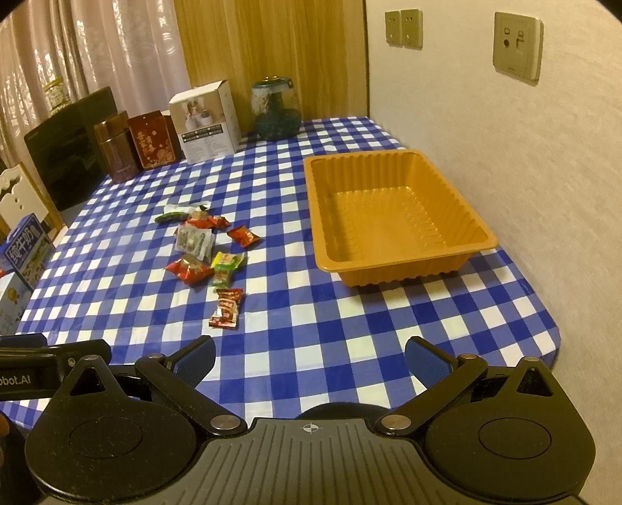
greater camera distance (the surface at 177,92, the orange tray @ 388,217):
The surface at 177,92.
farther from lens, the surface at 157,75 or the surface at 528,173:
The surface at 157,75.
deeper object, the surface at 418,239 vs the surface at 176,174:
The surface at 176,174.
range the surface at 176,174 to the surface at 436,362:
72.6 centimeters.
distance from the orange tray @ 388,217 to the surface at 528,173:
22.7 centimeters.
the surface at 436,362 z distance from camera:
9.8 centimeters.
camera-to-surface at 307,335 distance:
30.9 centimeters.
